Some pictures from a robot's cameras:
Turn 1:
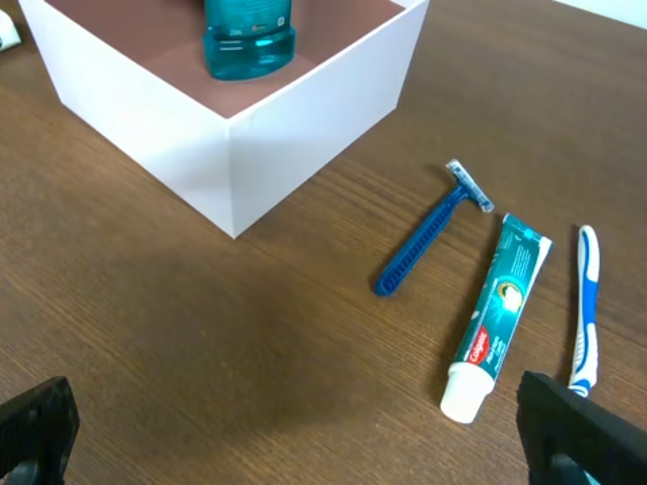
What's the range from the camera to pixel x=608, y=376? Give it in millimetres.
Around 254 mm.
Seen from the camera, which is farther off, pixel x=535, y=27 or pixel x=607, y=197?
Pixel x=535, y=27.
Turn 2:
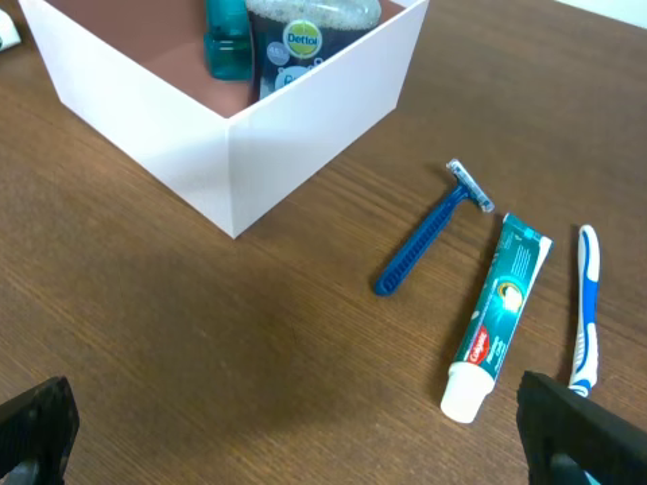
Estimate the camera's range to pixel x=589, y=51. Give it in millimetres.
Around 471 mm.
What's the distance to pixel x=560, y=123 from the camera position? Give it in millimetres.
Around 390 mm.
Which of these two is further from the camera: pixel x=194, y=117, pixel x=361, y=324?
Pixel x=361, y=324.
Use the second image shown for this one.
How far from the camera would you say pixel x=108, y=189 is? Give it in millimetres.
Around 285 mm.
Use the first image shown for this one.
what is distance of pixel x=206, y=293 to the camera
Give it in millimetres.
Around 250 mm.
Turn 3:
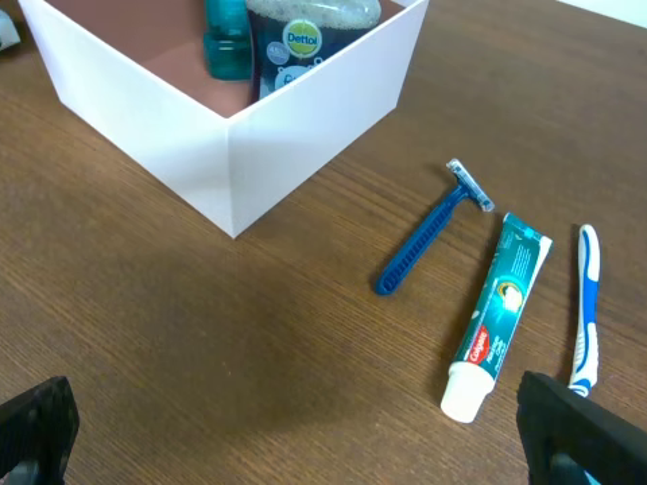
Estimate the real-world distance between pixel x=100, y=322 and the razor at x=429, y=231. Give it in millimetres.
Around 207 mm.
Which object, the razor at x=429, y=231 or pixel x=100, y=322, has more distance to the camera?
The razor at x=429, y=231.
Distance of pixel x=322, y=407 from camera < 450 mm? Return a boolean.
True
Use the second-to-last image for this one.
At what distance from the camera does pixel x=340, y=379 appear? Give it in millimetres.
Around 231 mm.
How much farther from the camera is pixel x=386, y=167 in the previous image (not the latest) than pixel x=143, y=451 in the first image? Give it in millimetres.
133 mm.
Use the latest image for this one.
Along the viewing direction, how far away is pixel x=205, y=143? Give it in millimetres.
Around 222 mm.
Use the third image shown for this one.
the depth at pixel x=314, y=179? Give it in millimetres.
Around 313 mm.
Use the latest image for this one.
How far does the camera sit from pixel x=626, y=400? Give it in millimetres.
Around 246 mm.
